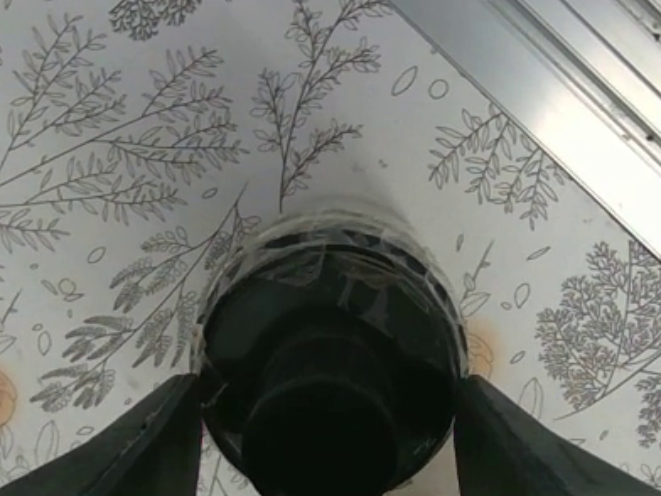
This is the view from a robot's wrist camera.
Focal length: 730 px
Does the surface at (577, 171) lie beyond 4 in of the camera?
yes
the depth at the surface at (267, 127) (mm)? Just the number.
249
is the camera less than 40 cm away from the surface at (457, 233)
yes
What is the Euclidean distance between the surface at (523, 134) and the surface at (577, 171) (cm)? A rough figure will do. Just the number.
2
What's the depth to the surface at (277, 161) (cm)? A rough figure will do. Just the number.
25
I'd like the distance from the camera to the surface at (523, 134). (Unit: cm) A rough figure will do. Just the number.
24
